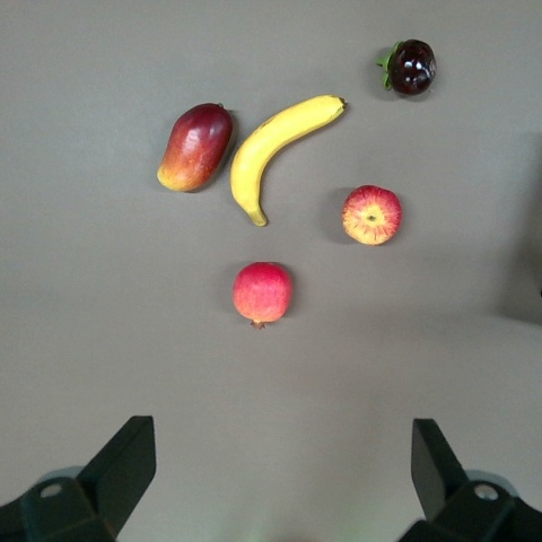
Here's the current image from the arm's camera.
If every pixel's y were replaced by height minus y, which side would the apple land on, left or right? Answer: Right
Approaching the curved yellow banana to sweep it apart from the apple: come at it from the left or right, in camera terms? Answer: Right
If the photo were read like a map with north at the top, which of the dark maroon fruit at 411,67 or the apple would be further north? Answer: The dark maroon fruit
To list the red pomegranate after the dark maroon fruit at 411,67 when naming things across the image from one edge to the other, which edge, left or right, do you begin at? Answer: Right
After trading the spots of the dark maroon fruit at 411,67 and the red pomegranate, which way would the red pomegranate have moved in the picture, right or left? Answer: Right
